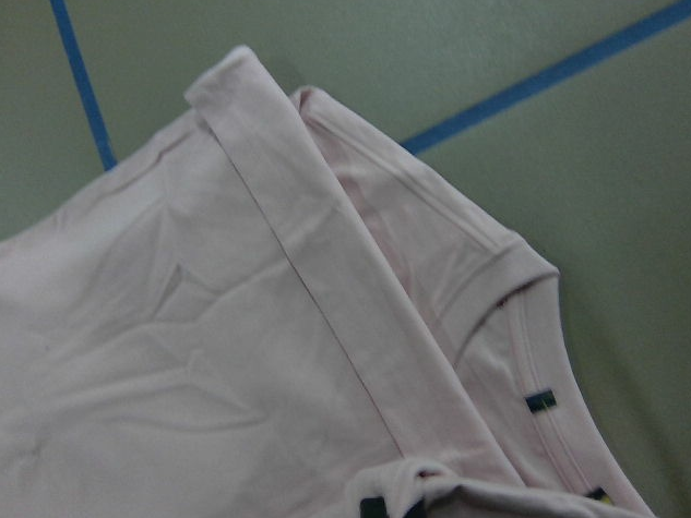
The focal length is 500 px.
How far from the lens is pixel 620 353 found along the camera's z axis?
0.23 m

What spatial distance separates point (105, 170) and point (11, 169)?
0.07m

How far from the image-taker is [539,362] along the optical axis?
0.23 meters

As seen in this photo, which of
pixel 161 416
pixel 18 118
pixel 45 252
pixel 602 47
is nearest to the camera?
pixel 602 47

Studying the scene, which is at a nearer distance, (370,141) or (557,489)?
(557,489)

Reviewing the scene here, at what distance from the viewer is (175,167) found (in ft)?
0.97

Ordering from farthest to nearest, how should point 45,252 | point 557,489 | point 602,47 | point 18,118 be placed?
point 18,118, point 45,252, point 602,47, point 557,489

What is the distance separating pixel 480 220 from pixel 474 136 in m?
0.04

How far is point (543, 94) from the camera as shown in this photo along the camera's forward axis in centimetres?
24.9

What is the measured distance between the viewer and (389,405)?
0.24m

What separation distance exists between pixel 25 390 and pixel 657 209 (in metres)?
0.36

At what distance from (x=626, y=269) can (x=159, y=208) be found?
0.25m

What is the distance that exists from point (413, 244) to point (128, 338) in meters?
0.17

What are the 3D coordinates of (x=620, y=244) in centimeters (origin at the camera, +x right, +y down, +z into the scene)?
(12.7, -0.7, 23.2)

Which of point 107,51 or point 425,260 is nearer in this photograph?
point 425,260

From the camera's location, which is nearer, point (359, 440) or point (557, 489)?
point (557, 489)

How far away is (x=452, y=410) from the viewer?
23.5cm

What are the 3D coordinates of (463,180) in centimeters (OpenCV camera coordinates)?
(5.9, -4.0, 25.4)

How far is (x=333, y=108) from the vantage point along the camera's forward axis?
27.5 centimetres

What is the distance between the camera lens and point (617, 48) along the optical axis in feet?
0.80

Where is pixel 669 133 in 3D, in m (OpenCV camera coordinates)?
(0.151, -0.058, 0.233)

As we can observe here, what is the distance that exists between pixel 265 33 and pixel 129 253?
0.15 m

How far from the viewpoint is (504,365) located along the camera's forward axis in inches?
9.34
